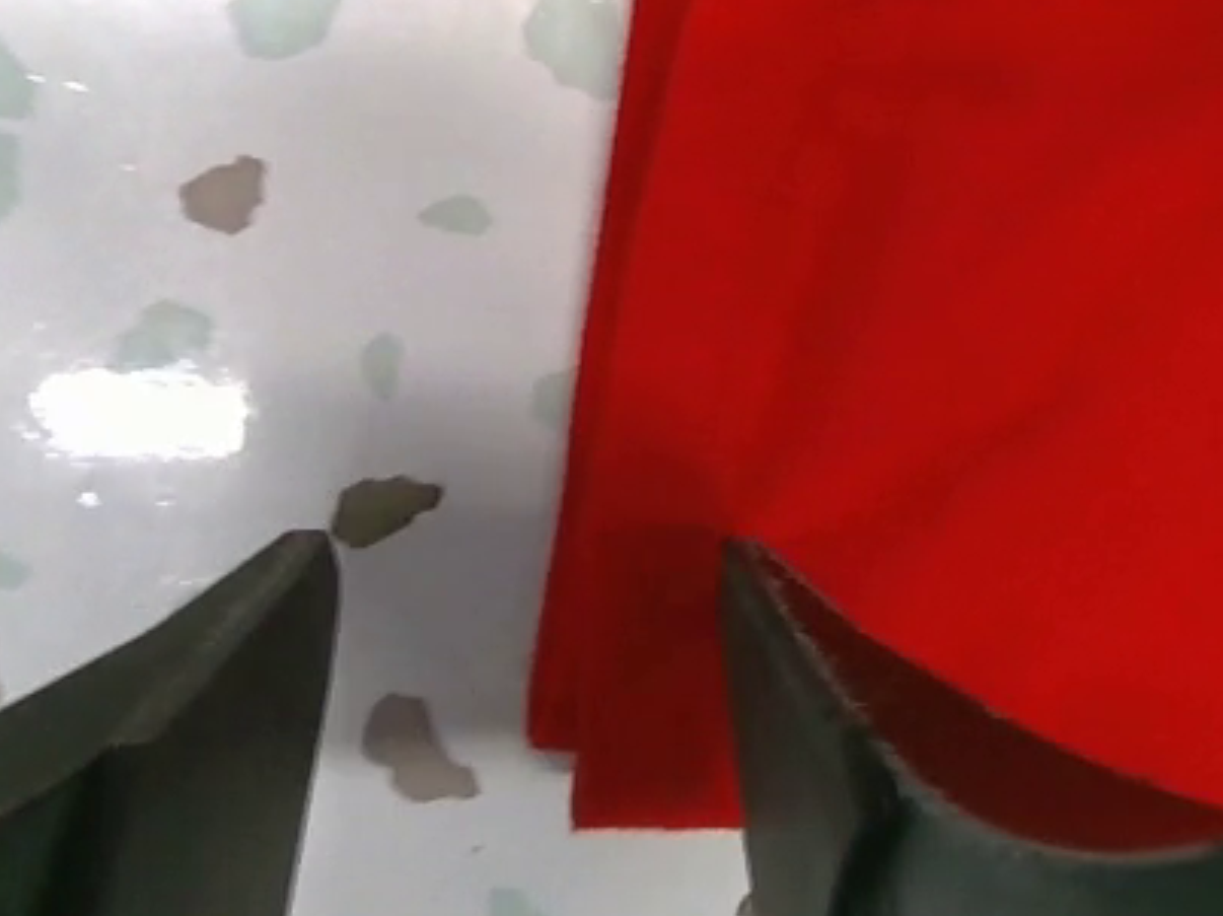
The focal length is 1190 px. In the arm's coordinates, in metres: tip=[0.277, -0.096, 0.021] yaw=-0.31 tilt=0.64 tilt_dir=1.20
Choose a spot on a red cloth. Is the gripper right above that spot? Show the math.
Red cloth: at (1072, 254)
Where the gripper would land: (522, 533)
Error right in the picture: about 0.069 m
Error up in the picture: about 0.038 m
Picture right, in the arm's axes = (cos(yaw), sin(yaw)) = (cos(-0.31), sin(-0.31)) = (0.952, -0.305)
Picture up, in the arm's axes = (-sin(yaw), cos(yaw)) = (0.305, 0.952)
Move = error right * picture right + error up * picture up = 0.069 * (0.952, -0.305) + 0.038 * (0.305, 0.952) = (0.077, 0.015) m
New position = tip + move = (0.277, -0.096) + (0.077, 0.015) = (0.354, -0.081) m
Distance to move = sqrt(0.077^2 + 0.015^2) = 0.078 m
Lined up (within 0.02 m)? 0.078 >= 0.02, so no
